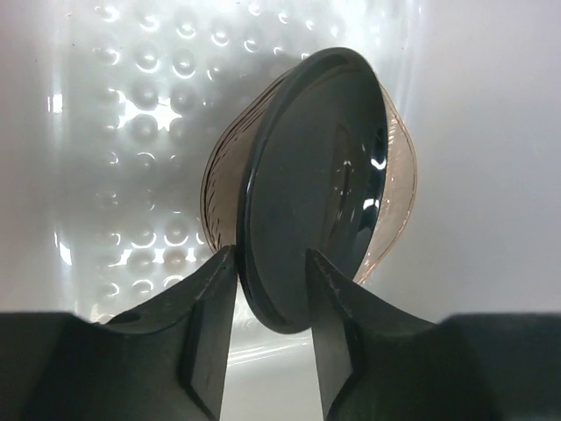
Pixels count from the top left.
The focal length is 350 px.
Between the spot at pixel 221,308 and the spot at pixel 272,36, the nearer to the camera turns out to be the spot at pixel 221,308.
From the viewpoint of this photo, the spot at pixel 409,219 is 24.7 centimetres away.
The spot at pixel 272,36 and the spot at pixel 263,51 are 1.0 centimetres apart.
Measured in 3D, the distance from the spot at pixel 221,308 to the spot at pixel 295,60 is 15.5 centimetres.
The z-distance from the camera to the spot at pixel 295,60 is 20.1 centimetres.
Measured from the camera, the spot at pixel 84,231 is 17.5 centimetres away.
From the lens, the spot at pixel 529,110 is about 18.3 centimetres away.
